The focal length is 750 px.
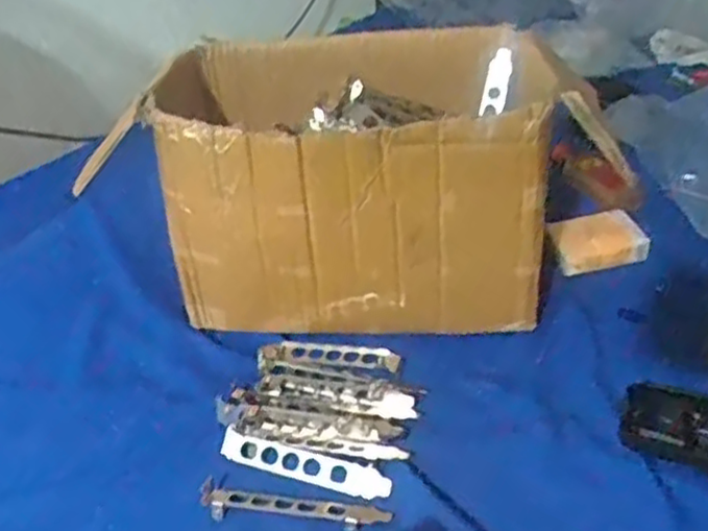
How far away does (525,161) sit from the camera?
0.528 metres

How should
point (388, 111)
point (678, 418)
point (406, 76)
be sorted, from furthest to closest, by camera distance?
point (406, 76)
point (388, 111)
point (678, 418)

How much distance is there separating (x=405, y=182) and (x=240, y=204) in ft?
0.391

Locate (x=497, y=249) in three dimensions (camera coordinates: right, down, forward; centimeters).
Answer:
(10.7, -1.2, 56.6)

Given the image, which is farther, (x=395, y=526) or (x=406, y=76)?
(x=406, y=76)

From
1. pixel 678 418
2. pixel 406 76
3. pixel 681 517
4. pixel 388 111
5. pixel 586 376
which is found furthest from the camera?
pixel 406 76

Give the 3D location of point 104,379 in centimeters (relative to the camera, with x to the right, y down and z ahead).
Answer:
(-20.0, 9.1, 60.0)

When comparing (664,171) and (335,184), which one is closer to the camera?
(335,184)

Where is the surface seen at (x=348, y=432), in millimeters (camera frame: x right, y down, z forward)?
(-4, 117, 531)

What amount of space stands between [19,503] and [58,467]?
3.5 centimetres

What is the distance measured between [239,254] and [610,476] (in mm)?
302

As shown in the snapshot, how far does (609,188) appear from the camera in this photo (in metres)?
0.793

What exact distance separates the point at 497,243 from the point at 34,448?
37.1 centimetres

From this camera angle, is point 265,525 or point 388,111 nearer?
point 265,525

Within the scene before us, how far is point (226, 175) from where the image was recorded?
0.532 m

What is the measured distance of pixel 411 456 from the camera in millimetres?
516

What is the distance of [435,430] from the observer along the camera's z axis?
537 mm

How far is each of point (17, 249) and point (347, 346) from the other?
40.2 cm

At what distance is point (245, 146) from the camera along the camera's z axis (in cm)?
51.9

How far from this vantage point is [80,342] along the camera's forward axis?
24.93 inches

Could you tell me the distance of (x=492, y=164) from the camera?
51.9cm

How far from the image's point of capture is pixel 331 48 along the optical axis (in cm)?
66.0

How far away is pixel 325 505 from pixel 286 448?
0.173 ft
